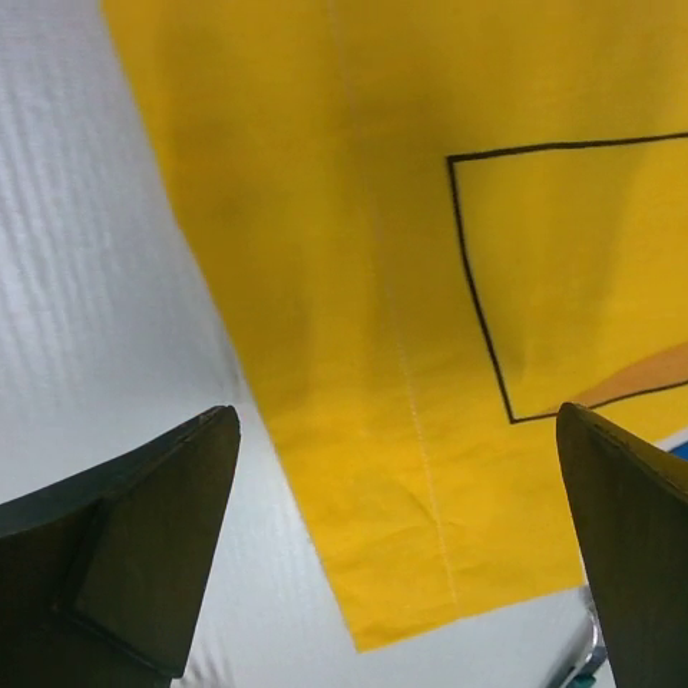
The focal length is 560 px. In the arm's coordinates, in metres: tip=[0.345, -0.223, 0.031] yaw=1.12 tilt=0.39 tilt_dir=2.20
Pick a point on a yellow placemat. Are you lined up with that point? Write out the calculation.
Yellow placemat: pixel (465, 215)
Spot straight below the gripper: (387, 390)
Offset right in the image ≈ 0.019 m
Offset up in the image ≈ 0.050 m
Image right, in the arm's axes = (cos(yaw), sin(yaw)) = (cos(1.12), sin(1.12)) = (0.436, 0.900)
Image up, in the arm's axes = (-sin(yaw), cos(yaw)) = (-0.900, 0.436)
Move = offset right × image right + offset up × image up = 0.019 × (0.436, 0.900) + 0.050 × (-0.900, 0.436) = (-0.037, 0.039) m
New position = tip + move = (0.345, -0.223) + (-0.037, 0.039) = (0.308, -0.184) m
Distance to move = √((-0.037)² + 0.039²) = 0.054 m
Lined up (within 0.02 m)? 0.054 ≥ 0.02, so no
